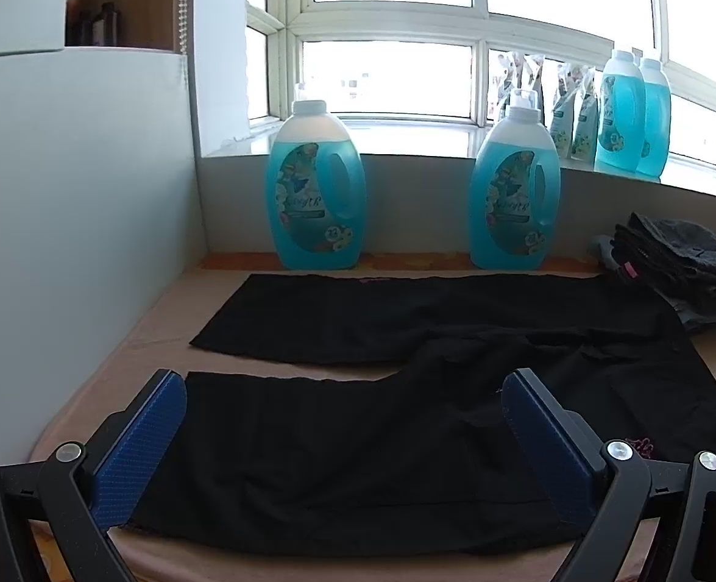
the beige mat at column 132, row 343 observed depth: 41 cm
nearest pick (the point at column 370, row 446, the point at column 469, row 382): The point at column 370, row 446
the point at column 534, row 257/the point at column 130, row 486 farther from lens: The point at column 534, row 257
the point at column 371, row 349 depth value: 41 cm
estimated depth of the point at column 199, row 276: 59 cm
